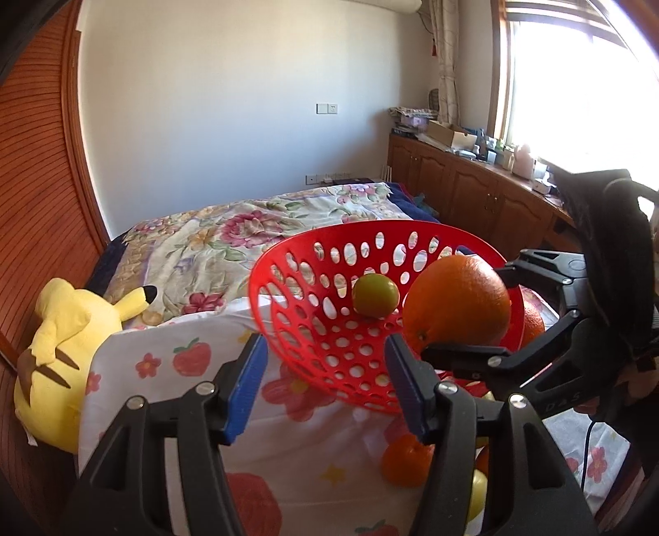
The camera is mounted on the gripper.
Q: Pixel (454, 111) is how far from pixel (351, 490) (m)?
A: 2.232
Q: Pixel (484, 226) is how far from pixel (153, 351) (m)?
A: 1.637
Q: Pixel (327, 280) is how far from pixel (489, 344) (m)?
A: 0.192
